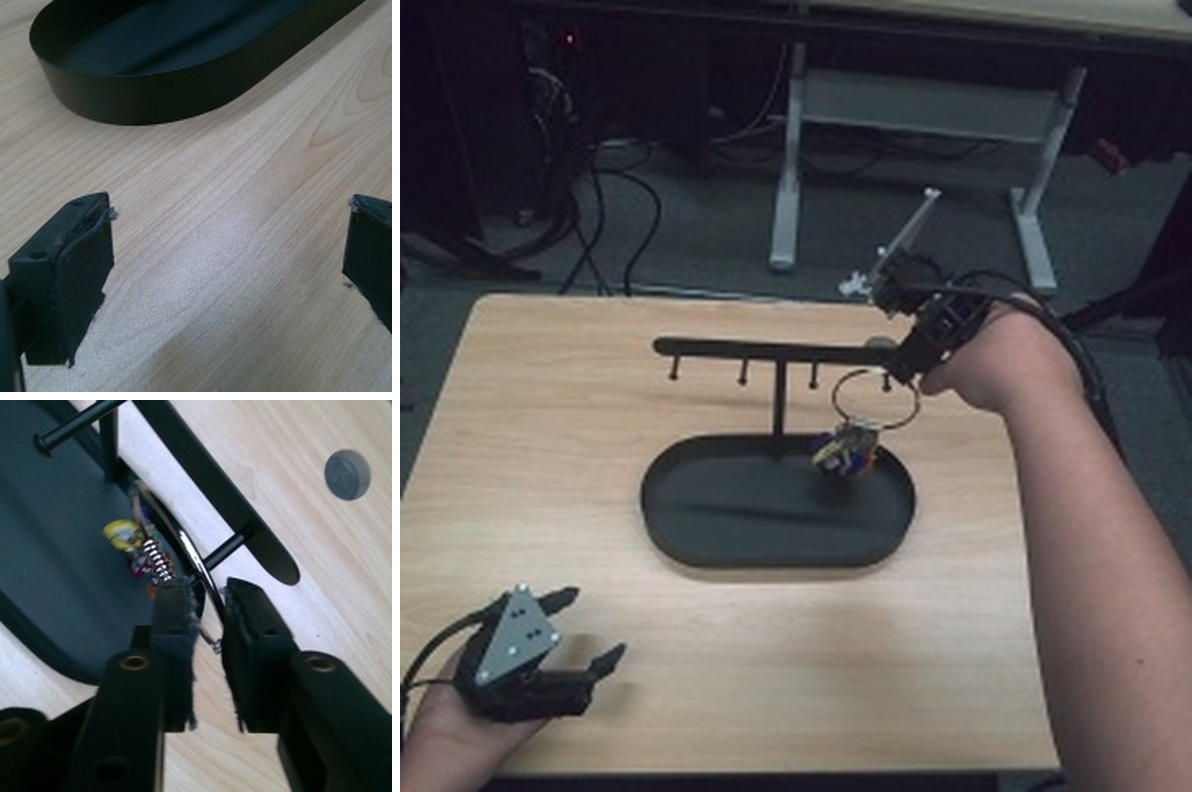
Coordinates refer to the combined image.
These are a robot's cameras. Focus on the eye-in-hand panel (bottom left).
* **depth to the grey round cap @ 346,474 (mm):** 346
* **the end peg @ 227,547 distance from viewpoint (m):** 0.120
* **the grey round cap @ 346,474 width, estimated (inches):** 2.0
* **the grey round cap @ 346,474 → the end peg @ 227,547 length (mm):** 290
